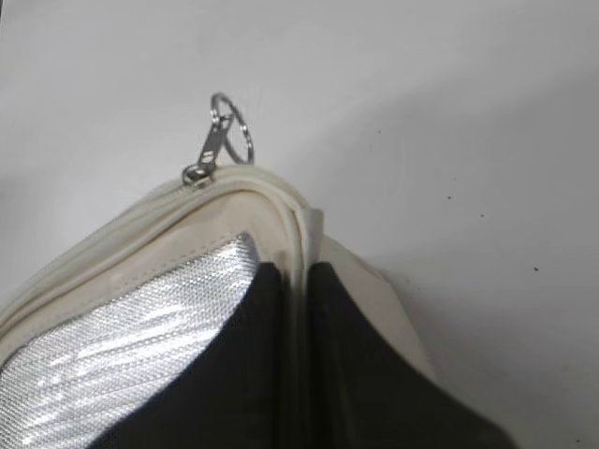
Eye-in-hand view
Estimate the distance that separates pixel 492,192 and pixel 295,119. Use metres. Answer in JSON.
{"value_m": 0.141}
What depth does the camera see pixel 85,108 at (metres)? Answer in JSON.
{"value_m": 0.417}
Using depth, how far is pixel 85,108 from pixel 26,148 (metres)? Answer in JSON.
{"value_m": 0.072}
Estimate depth: pixel 492,192. Use metres. Answer in JSON.
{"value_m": 0.248}
Compute the depth of pixel 472,94 in camera coordinates. Use metres. Answer in JSON.
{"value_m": 0.272}
How far from pixel 215,16 is pixel 561,267 (metres)? Answer in JSON.
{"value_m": 0.324}
Can you tell how far pixel 26,148 is from the camera (metres)? Answer in JSON.
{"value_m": 0.432}
